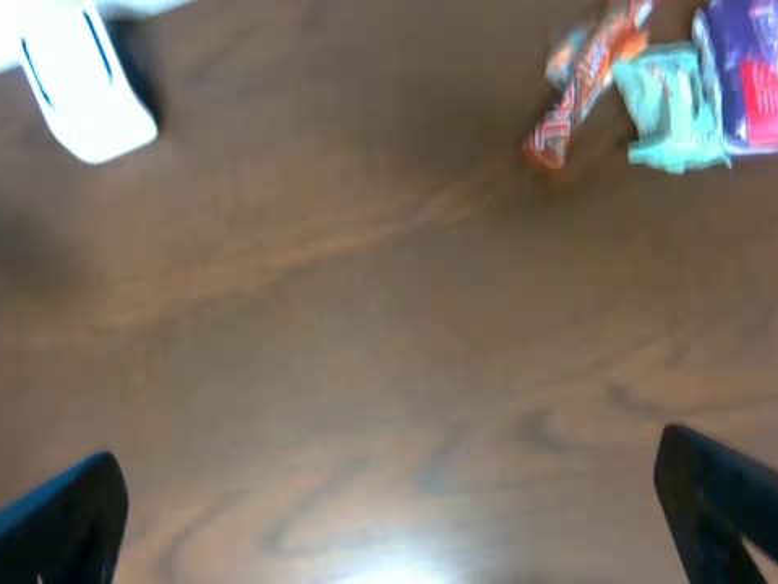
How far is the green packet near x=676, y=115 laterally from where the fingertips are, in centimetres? right by 24.4
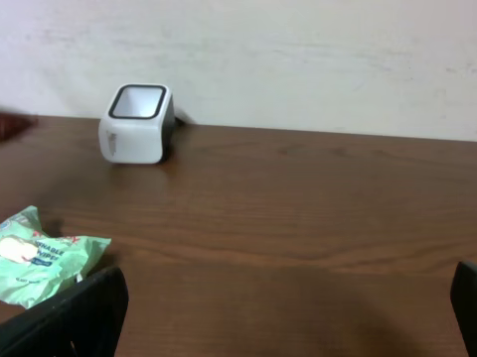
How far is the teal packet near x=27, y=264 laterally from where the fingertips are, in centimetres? left by 20.7
